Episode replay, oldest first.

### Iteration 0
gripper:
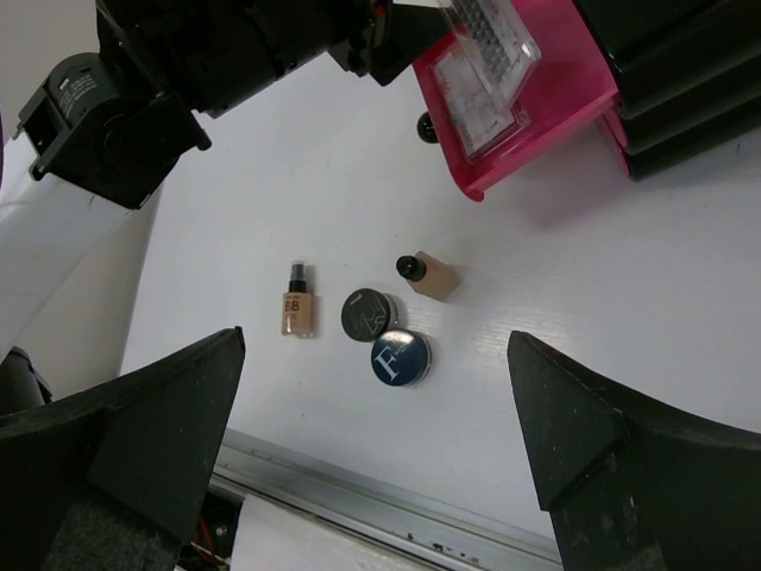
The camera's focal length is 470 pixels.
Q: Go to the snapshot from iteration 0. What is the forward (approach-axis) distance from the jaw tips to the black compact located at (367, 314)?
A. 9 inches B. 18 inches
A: A

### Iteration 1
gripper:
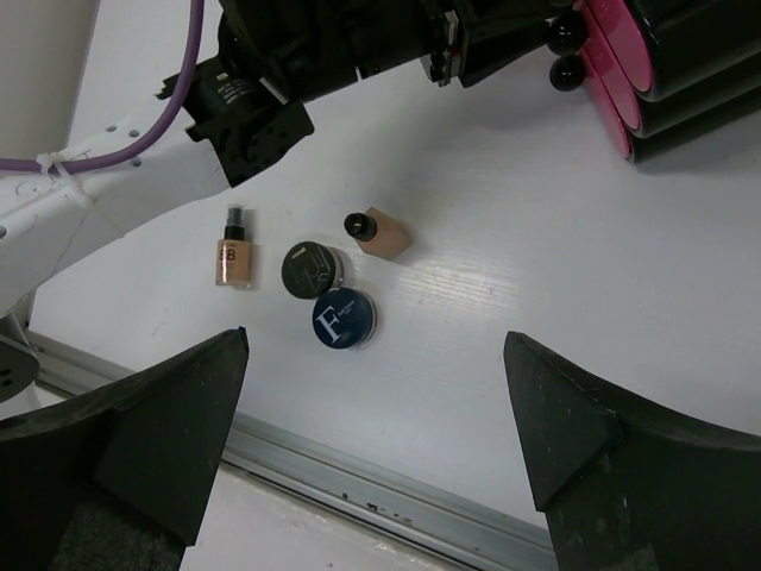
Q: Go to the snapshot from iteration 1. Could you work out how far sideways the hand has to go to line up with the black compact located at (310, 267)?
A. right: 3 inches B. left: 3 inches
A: B
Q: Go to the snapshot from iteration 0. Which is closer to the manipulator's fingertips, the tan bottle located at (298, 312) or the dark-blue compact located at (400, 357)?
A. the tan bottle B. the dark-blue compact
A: B
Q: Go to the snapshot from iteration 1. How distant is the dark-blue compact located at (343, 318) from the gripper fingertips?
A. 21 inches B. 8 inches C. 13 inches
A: C
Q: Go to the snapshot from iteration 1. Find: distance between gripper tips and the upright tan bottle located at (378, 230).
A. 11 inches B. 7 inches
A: A
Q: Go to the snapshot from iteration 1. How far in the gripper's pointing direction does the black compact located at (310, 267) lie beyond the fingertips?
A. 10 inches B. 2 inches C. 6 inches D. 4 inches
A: A
